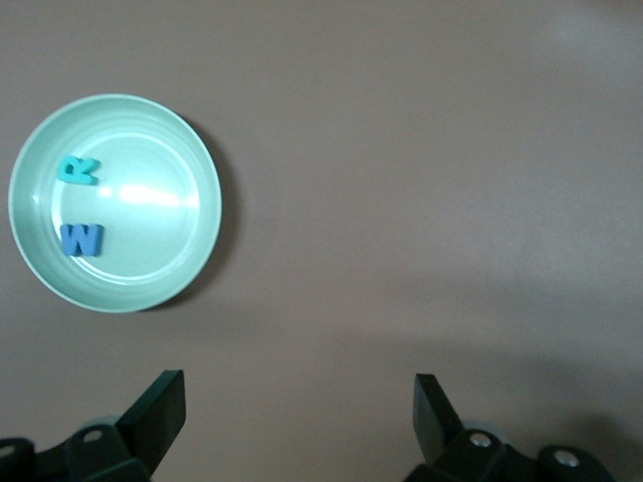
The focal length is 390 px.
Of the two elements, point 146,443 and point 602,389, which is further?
point 602,389

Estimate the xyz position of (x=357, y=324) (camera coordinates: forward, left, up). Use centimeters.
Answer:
(37.6, -3.1, -7.7)

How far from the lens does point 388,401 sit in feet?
1.235

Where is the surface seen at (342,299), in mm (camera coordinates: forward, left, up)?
(375, -17, -52)

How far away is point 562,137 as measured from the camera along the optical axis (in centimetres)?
36.7

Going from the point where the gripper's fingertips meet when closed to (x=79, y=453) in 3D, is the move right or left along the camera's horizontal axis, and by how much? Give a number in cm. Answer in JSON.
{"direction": "left", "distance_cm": 5.4}

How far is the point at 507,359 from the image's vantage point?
1.223ft

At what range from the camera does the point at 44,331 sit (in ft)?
1.263

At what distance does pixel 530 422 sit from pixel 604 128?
0.290m

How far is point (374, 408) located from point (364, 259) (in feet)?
0.476

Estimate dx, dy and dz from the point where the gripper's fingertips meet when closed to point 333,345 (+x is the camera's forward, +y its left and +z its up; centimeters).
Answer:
(21.2, -1.8, -3.5)

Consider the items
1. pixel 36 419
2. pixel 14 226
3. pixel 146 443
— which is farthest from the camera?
pixel 36 419

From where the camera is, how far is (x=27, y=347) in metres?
0.386

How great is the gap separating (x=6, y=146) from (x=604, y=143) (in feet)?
1.908

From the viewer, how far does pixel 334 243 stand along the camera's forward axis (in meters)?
0.375

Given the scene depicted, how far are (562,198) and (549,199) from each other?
1.2 centimetres

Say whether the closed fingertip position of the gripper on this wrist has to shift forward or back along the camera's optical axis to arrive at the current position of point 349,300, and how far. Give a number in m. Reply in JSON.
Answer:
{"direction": "forward", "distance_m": 0.211}

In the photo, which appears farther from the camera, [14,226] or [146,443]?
[14,226]

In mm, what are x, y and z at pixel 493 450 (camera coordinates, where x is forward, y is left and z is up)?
(100, -44, -53)

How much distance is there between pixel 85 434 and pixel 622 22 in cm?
50.4

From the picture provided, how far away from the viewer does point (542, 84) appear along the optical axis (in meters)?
0.367

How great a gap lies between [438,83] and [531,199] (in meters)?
0.142

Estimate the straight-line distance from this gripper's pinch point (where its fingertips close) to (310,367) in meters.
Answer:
0.221

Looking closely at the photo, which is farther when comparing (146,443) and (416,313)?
(416,313)

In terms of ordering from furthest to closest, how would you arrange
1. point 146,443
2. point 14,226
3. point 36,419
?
1. point 36,419
2. point 14,226
3. point 146,443

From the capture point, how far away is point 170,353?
0.381 meters

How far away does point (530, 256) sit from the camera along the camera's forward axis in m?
0.370
